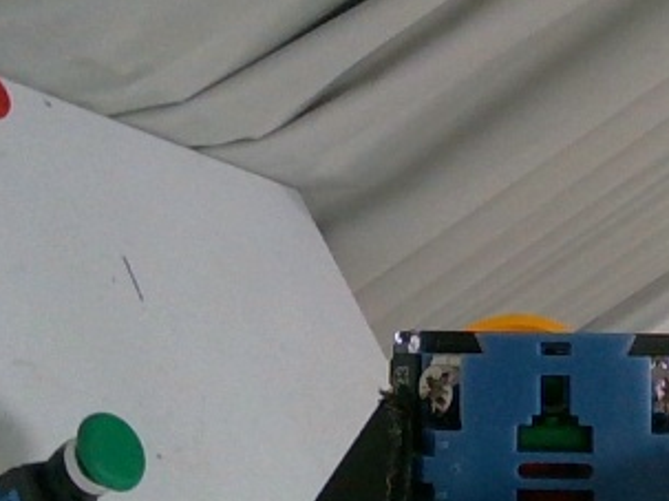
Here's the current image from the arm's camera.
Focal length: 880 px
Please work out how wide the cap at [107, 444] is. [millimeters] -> 36 millimeters
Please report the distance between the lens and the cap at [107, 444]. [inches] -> 15.2 inches
